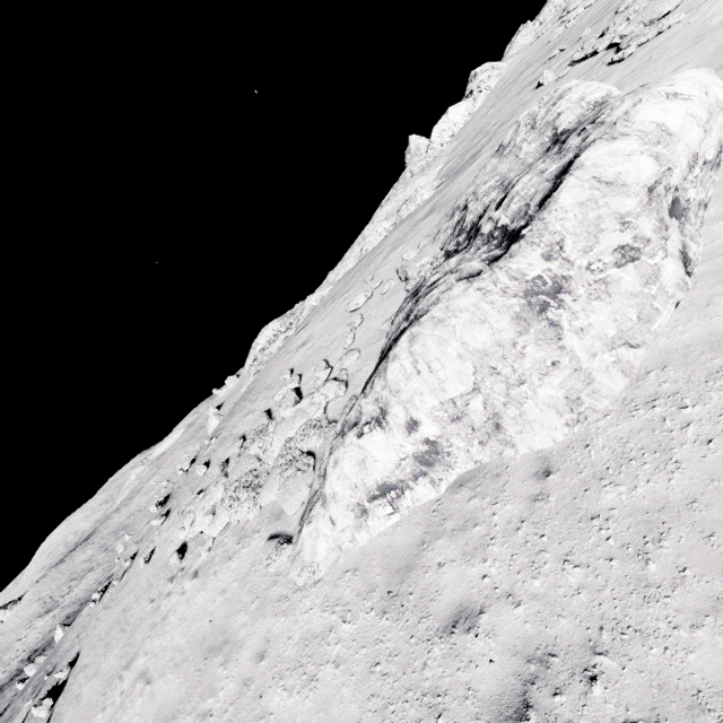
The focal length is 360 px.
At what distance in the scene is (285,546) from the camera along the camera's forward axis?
7.76 m

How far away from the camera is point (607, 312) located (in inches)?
220

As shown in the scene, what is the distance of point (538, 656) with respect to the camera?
12.9 feet

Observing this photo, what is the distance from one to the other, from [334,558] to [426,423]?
313 centimetres

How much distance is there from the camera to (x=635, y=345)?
5.59 meters

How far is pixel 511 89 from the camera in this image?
866 inches

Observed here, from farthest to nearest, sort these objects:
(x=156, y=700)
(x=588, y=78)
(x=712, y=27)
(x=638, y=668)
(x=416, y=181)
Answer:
(x=416, y=181) → (x=588, y=78) → (x=712, y=27) → (x=156, y=700) → (x=638, y=668)

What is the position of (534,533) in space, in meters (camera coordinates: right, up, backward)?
(2.33, -2.31, -4.85)

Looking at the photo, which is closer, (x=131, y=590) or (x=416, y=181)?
(x=131, y=590)

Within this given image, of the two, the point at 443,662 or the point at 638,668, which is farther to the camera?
the point at 443,662

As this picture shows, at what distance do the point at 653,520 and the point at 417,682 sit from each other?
136 inches

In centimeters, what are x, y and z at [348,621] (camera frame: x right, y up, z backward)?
(-21, -414, -575)

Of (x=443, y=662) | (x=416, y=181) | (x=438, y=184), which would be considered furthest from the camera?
(x=416, y=181)

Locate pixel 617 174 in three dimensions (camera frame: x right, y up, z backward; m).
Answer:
(3.90, 2.85, -5.51)

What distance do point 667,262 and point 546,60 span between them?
892 inches

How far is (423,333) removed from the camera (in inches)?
259

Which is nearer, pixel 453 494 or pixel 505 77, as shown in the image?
pixel 453 494

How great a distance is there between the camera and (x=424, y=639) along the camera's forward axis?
4840mm

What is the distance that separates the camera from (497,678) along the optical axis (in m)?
4.02

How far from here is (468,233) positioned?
10195mm

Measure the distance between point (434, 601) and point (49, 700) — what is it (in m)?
13.2

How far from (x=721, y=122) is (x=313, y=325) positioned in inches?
576

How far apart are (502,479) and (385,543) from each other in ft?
7.55
